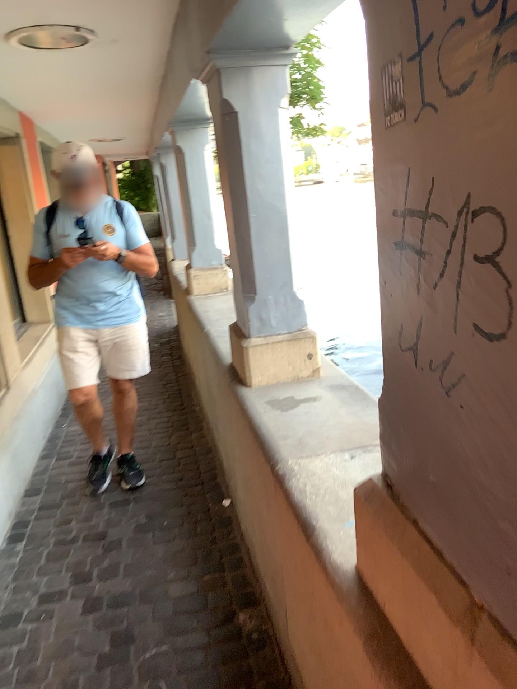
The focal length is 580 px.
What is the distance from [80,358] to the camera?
8.71ft

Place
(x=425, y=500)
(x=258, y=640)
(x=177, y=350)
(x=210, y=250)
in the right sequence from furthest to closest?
1. (x=177, y=350)
2. (x=210, y=250)
3. (x=258, y=640)
4. (x=425, y=500)

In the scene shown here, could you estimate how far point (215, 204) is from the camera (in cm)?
369

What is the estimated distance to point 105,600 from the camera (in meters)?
2.09

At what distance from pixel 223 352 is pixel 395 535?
1.82 metres

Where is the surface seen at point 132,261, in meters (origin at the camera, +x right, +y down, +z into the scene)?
(-0.60, -0.38, 2.69)

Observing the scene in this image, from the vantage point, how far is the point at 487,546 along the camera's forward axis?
2.19ft

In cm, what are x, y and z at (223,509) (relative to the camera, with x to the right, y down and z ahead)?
(-16, 75, 260)

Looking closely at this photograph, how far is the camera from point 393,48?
71cm

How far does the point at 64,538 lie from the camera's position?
8.15 feet

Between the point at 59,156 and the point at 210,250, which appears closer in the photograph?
the point at 59,156

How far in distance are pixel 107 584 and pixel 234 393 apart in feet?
2.87

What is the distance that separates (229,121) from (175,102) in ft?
5.78

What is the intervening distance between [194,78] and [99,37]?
84 centimetres

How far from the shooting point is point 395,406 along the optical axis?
905mm

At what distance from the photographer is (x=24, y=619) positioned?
6.66 feet

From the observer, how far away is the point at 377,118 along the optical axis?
2.58ft

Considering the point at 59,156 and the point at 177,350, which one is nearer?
the point at 59,156

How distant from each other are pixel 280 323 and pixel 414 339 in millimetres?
1304

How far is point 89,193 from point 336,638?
2.16 metres

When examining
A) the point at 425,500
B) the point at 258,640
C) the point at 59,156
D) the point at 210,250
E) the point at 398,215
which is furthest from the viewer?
the point at 210,250

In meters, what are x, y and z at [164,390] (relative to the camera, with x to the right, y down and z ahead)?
(-0.69, 0.35, 4.16)

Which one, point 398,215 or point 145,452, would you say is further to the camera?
point 145,452
